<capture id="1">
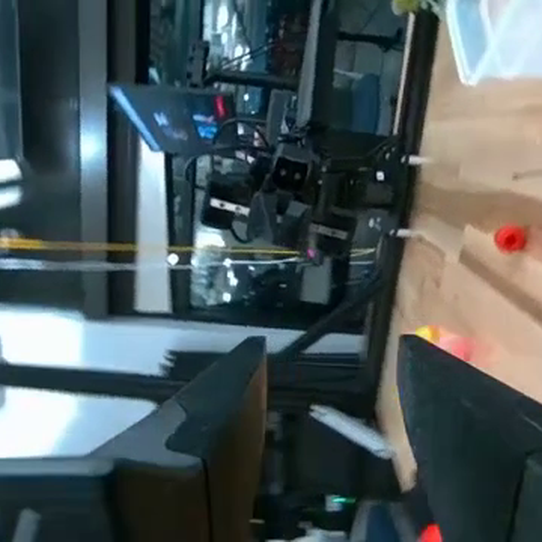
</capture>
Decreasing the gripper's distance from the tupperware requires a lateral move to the right.
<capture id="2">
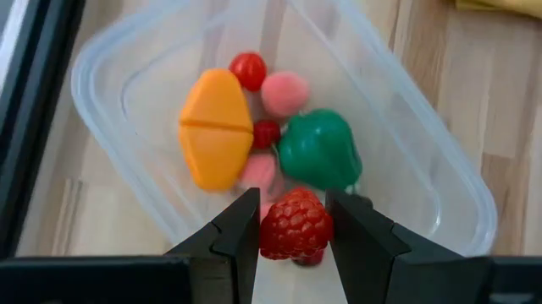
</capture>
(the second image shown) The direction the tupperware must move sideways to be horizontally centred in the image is right.
